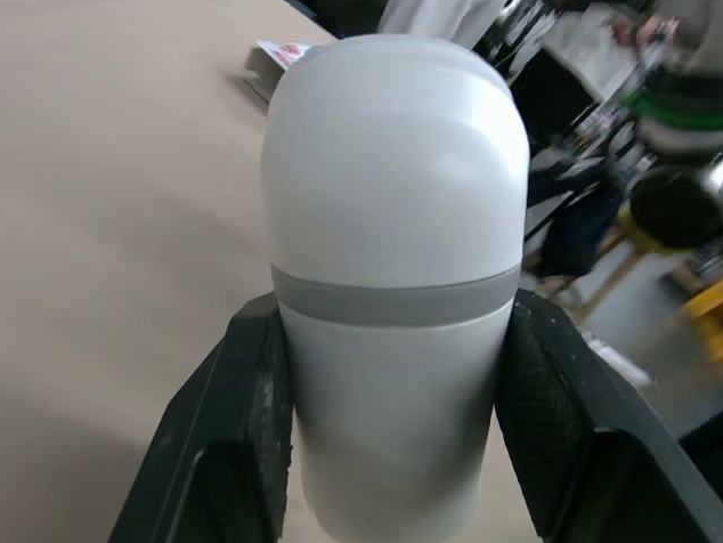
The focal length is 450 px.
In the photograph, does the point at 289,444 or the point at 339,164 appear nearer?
the point at 339,164

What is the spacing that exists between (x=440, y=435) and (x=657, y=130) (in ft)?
1.08

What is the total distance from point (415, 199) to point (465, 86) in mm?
21

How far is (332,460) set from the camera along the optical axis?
0.08 m

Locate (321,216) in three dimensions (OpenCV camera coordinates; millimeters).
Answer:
(-6, -8, 64)

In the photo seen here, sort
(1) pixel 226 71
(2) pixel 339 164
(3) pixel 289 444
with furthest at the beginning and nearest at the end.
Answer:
1. (1) pixel 226 71
2. (3) pixel 289 444
3. (2) pixel 339 164

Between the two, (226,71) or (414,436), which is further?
(226,71)

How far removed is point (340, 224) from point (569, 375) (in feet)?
0.13

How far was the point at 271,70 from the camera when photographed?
1.144ft

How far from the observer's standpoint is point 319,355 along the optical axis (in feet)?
0.24

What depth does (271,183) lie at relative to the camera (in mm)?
70

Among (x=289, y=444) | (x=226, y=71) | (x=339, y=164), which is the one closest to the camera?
(x=339, y=164)

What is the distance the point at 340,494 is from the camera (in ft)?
0.27

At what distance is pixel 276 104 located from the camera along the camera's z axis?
0.07 m

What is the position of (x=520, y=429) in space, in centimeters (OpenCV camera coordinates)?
(2.7, 2.6, 7.4)

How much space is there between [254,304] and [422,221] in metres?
0.04

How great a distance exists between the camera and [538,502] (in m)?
0.07

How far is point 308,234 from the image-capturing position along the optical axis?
0.216ft

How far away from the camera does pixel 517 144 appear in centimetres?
7.3

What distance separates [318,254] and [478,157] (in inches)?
1.07

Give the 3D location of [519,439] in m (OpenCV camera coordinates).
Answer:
(0.027, 0.028, 0.075)

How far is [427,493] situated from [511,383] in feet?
0.08
